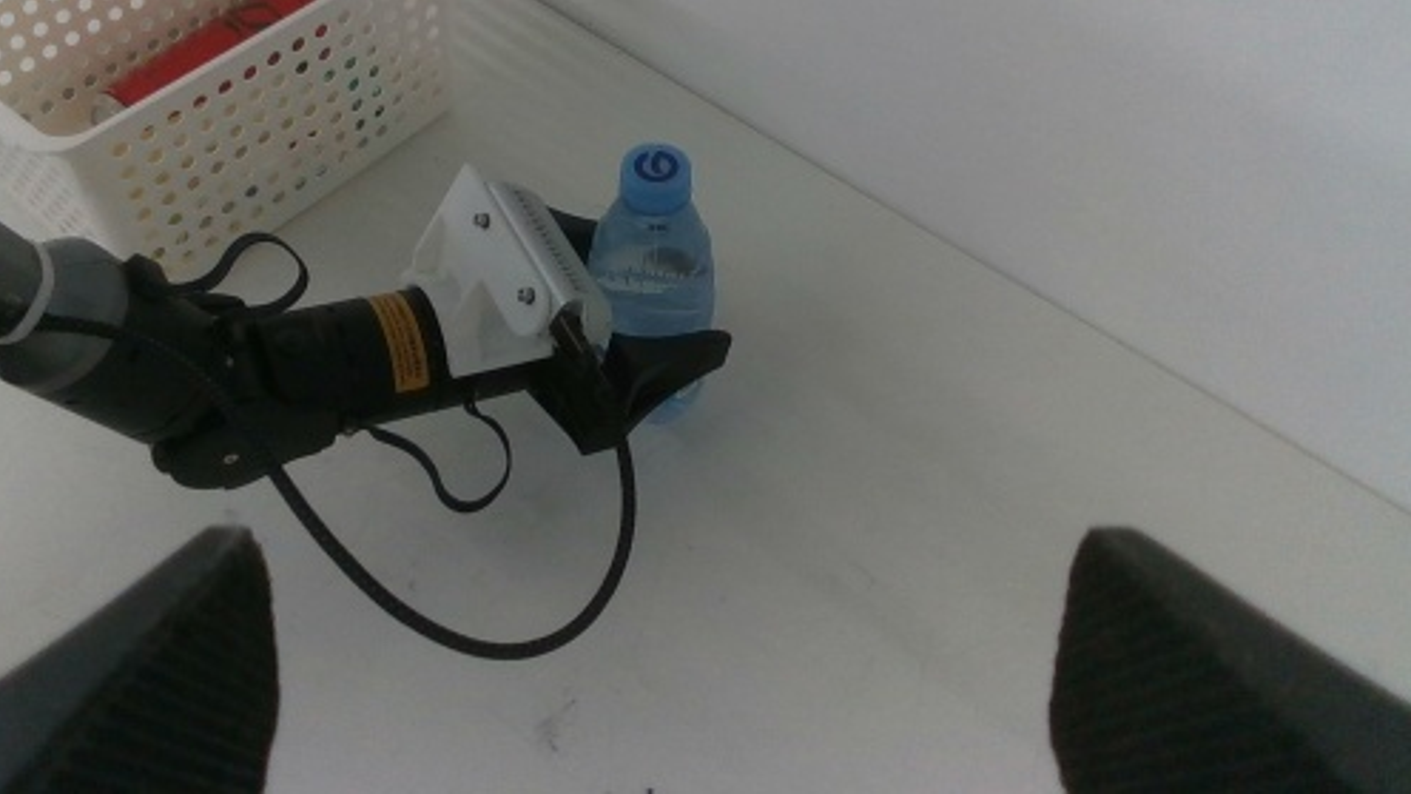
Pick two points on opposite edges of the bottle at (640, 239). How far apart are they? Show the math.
Actual size ≈ 5.2 cm
Endpoints: (595, 239), (709, 239)
Apparent size = 709 − 595 = 114 px
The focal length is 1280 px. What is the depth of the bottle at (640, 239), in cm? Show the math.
Depth = focal length × actual size ÷ apparent size = 1280 × 5.2 ÷ 114 = 58.4 cm
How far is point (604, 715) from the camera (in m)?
0.567
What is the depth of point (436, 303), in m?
0.547
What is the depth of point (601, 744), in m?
0.558
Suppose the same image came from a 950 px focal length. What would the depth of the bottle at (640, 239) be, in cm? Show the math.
Depth = focal length × actual size ÷ apparent size = 950 × 5.2 ÷ 114 = 43.3 cm
